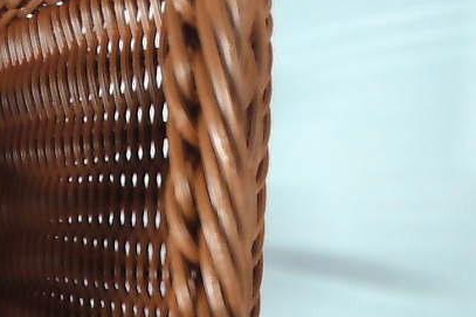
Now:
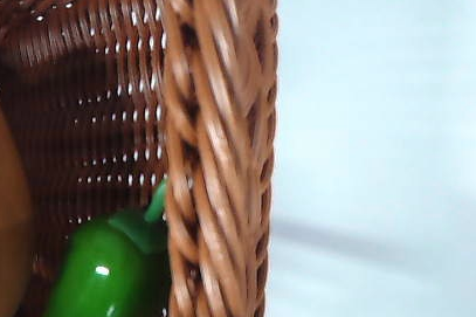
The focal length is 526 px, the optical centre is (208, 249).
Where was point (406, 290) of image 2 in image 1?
[322, 305]
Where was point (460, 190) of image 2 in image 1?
[354, 212]
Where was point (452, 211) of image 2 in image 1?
[350, 231]
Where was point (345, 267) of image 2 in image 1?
[272, 289]
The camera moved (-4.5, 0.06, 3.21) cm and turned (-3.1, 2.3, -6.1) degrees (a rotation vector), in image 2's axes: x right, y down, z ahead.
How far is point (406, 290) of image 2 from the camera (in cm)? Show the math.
In image 1: (322, 305)
Lens distortion: small
Corrected for the turn = (322, 305) rotated by (3.1, -2.3, 6.1) degrees = (295, 287)
Disparity in x = 295 - 406 = -111 px
Pixels from centre = 295 - 208 = 87 px
Depth = (focal length * move right - pixels from centre * move ahead) / disparity = (526 * (-4.5) - 87 * 3.21) / (-111) = (-2367 - 279.27) / (-111) = -2646.27 / (-111) = 23.8 cm
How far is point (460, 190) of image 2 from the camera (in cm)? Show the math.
In image 1: (354, 212)
Lens distortion: small
Corrected for the turn = (354, 212) rotated by (3.1, -2.3, 6.1) degrees = (337, 198)
Disparity in x = 337 - 460 = -123 px
Pixels from centre = 337 - 208 = 129 px
Depth = (focal length * move right - pixels from centre * move ahead) / disparity = (526 * (-4.5) - 129 * 3.21) / (-123) = (-2367 - 414.09) / (-123) = -2781.09 / (-123) = 22.6 cm
